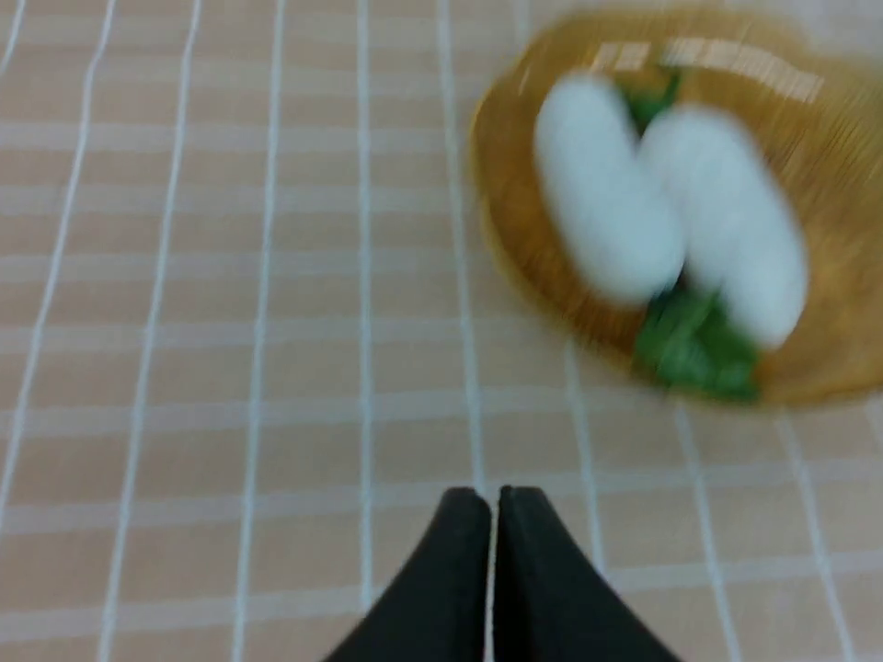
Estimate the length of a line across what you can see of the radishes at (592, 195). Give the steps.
Physical size ~ 4.2 cm
Opposite edges: (552, 215), (648, 168)
Apparent size = sqrt((648 - 552)**2 + (215 - 168)**2) = 107 px
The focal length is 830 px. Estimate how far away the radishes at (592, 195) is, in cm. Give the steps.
Distance = focal length * physical size / apparent size = 830 * 4.2 / 107 = 32.6 cm
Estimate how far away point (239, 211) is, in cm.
39.3
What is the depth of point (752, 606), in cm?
33.0
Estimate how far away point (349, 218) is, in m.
0.397
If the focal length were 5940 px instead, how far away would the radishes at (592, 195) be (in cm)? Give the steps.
Distance = focal length * physical size / apparent size = 5940 * 4.2 / 107 = 233.2 cm
